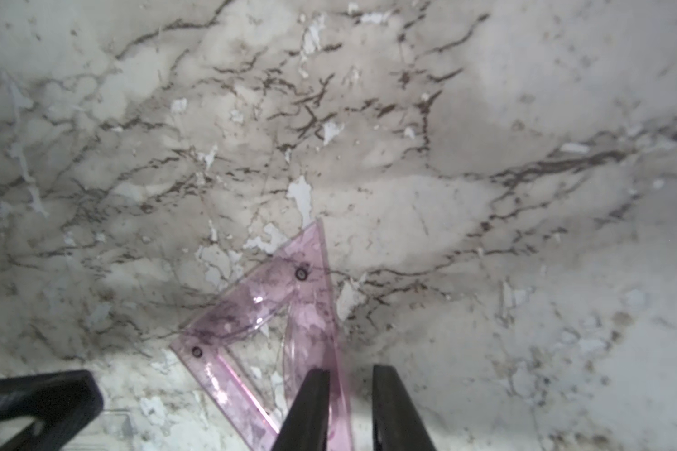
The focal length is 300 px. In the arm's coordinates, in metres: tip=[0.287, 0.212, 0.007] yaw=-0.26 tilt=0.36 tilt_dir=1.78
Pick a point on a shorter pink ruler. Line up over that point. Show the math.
Shorter pink ruler: pixel (291, 282)
Going straight down, the gripper lands at: (348, 378)
Offset right in the picture ~ -0.018 m
Offset up in the picture ~ 0.030 m
Picture right, in the arm's axes = (cos(yaw), sin(yaw)) = (cos(-0.26), sin(-0.26)) = (0.966, -0.257)
Picture up, in the arm's axes = (-sin(yaw), cos(yaw)) = (0.257, 0.966)
Move = offset right * picture right + offset up * picture up = -0.018 * (0.966, -0.257) + 0.030 * (0.257, 0.966) = (-0.010, 0.034) m
Goal = tip + move = (0.287, 0.212) + (-0.010, 0.034) = (0.277, 0.246) m
Length of the move = sqrt((-0.010)**2 + 0.034**2) = 0.035 m
Already lined up (within 0.02 m)? 0.035 >= 0.02, so no
